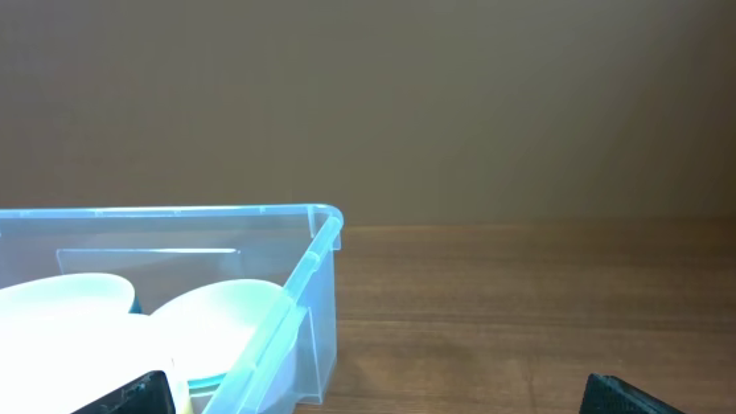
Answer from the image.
Relative to the gripper, the container at <176, 249> is on the left.
The axial distance from the jaws to the container at <176, 249> is 27.2 centimetres.
